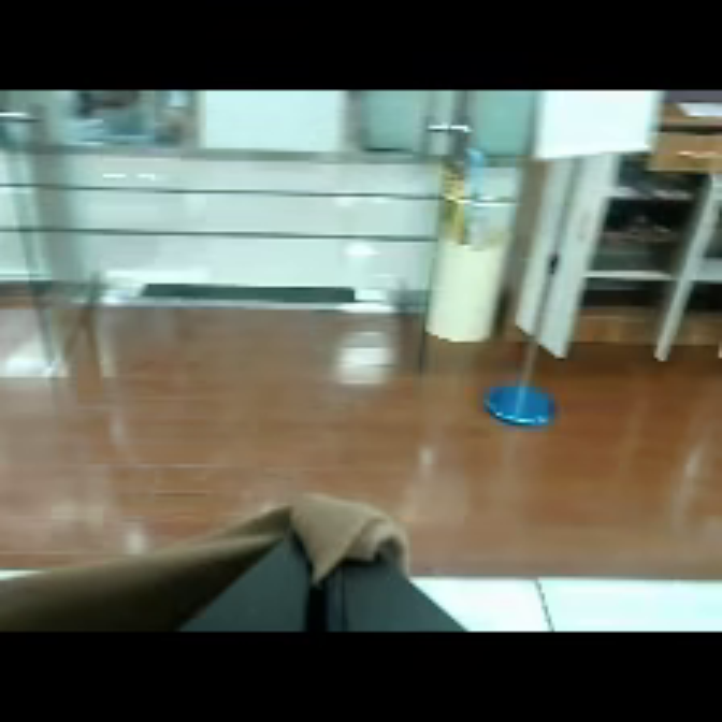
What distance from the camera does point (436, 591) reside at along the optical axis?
90.3 centimetres
